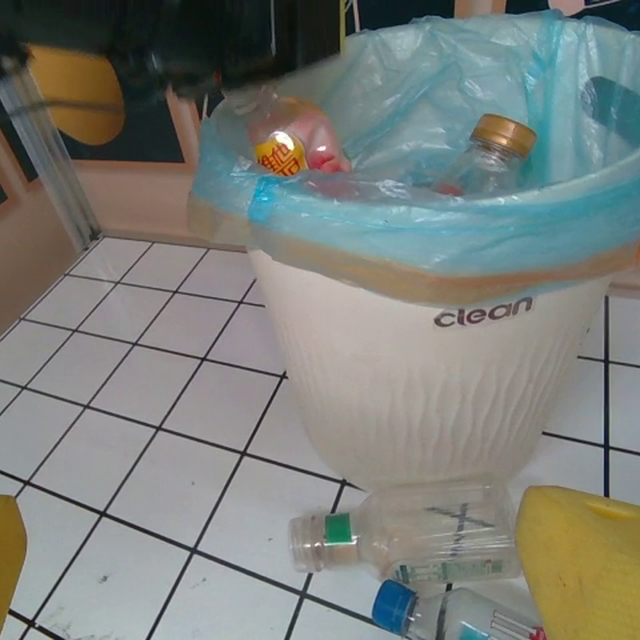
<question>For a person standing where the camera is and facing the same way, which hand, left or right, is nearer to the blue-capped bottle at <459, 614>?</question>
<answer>right</answer>
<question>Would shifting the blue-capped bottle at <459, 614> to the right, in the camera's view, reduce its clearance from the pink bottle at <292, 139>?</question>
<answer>no</answer>
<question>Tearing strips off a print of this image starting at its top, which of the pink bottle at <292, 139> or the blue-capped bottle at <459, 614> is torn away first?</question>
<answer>the pink bottle</answer>
